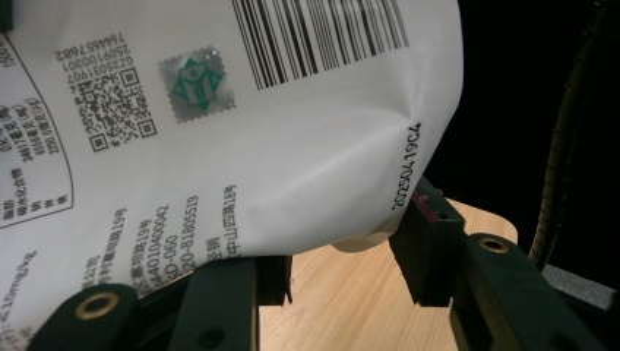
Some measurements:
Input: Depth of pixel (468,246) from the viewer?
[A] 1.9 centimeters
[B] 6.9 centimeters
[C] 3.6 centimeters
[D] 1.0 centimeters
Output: [B]
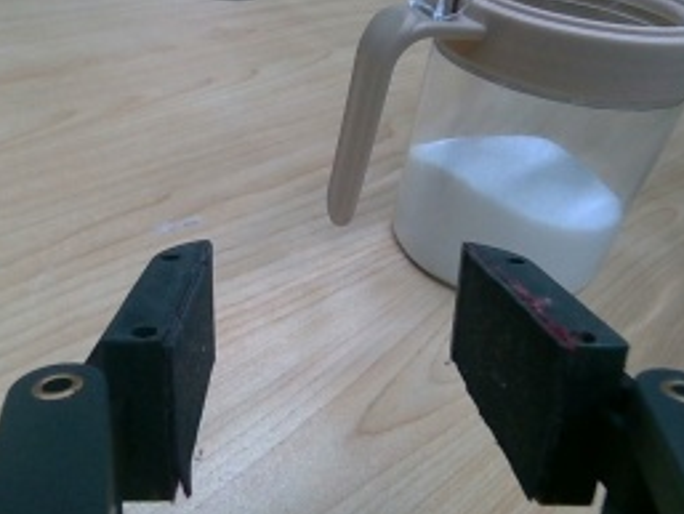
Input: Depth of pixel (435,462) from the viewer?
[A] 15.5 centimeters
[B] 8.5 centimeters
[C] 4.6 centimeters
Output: [A]
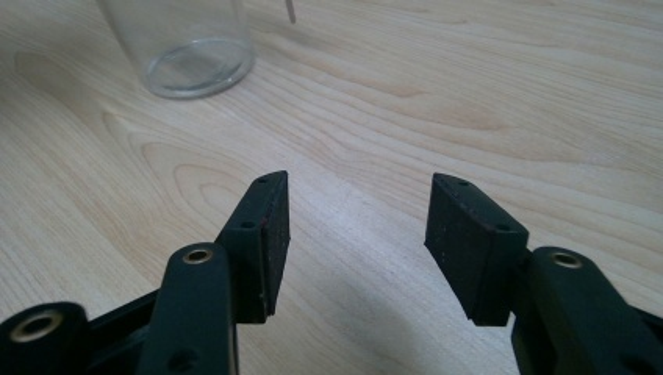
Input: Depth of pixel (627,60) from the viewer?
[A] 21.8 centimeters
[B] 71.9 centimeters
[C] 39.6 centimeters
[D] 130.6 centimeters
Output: [A]
